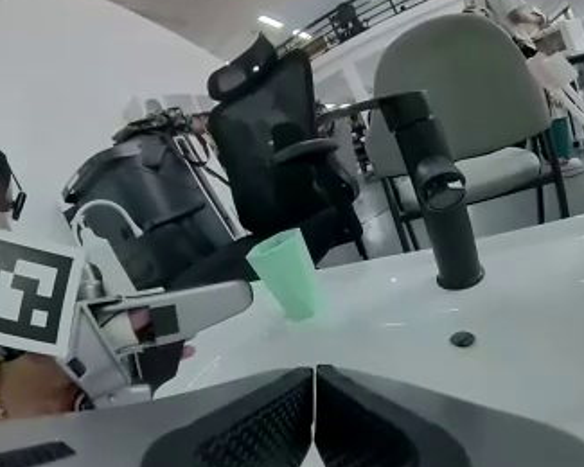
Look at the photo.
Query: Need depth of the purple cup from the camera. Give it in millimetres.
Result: I don't see the purple cup anywhere in the frame.
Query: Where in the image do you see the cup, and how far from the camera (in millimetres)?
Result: column 284, row 272, 292 mm
